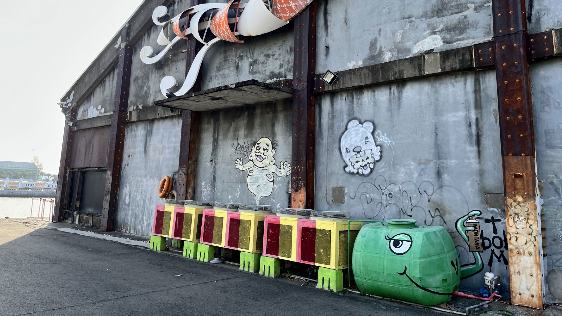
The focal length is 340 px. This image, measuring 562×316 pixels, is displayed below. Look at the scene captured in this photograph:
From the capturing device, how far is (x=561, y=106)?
5418mm

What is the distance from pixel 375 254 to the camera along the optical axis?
17.7 feet

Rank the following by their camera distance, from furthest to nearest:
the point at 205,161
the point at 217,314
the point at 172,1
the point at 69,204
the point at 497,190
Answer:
1. the point at 69,204
2. the point at 172,1
3. the point at 205,161
4. the point at 497,190
5. the point at 217,314

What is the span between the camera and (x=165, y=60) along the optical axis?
12.5 metres

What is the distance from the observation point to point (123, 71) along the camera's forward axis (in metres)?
14.0

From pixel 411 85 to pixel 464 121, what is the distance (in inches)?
51.1

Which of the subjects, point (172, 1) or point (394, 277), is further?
point (172, 1)

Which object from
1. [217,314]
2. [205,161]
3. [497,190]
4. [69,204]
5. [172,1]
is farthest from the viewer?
[69,204]

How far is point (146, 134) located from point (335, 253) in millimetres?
9482

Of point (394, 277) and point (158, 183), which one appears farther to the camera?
point (158, 183)

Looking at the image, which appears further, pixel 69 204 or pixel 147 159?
pixel 69 204

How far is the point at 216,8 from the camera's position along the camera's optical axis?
1058 cm

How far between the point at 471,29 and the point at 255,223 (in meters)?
5.76

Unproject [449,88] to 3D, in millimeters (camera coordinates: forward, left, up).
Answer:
(6469, -3244, 1345)

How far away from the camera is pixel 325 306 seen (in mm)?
5078

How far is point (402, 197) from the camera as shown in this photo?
678 cm

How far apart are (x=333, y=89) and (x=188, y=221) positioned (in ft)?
16.5

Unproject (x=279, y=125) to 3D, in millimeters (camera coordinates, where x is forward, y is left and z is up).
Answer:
(8969, 35, 864)

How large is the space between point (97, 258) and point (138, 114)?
651 centimetres

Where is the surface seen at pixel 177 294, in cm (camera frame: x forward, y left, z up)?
(539, 166, -219)

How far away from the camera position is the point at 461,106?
20.7 ft

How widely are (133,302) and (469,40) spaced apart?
7318 mm

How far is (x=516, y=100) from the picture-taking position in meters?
5.46
